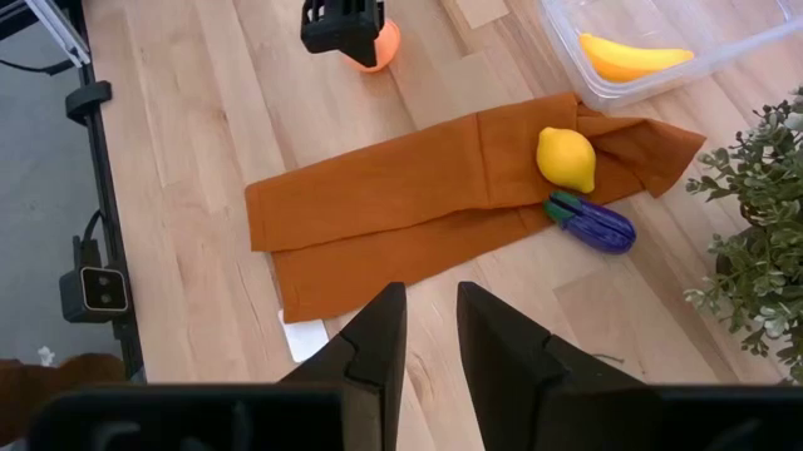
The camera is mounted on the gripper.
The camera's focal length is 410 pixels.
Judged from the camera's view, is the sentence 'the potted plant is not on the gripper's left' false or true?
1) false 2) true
2)
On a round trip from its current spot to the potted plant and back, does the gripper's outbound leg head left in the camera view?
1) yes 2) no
2)
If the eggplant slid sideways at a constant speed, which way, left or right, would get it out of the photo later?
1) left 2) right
1)
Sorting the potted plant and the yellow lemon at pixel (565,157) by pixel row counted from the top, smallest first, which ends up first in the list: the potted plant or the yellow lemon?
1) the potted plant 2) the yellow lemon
2)
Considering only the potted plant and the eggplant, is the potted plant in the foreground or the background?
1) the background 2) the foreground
2)
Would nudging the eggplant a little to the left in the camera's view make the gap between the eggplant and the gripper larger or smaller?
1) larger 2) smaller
2)
